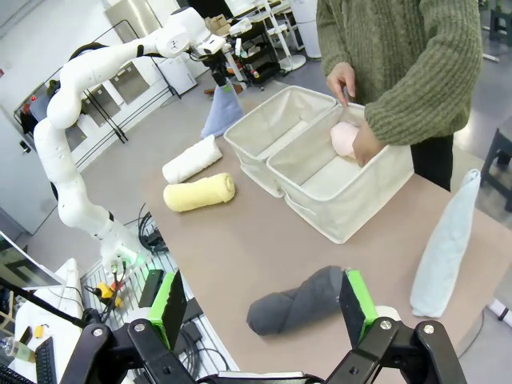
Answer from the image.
The dark grey roll at (280, 312) lies at roughly four hundred ninety-two millimetres from the camera.
A gripper closing on the yellow roll at (186, 196) needs an opening of about seventy-five millimetres.
The dark grey roll at (280, 312) and the yellow roll at (186, 196) sit about four hundred seventy-five millimetres from each other.
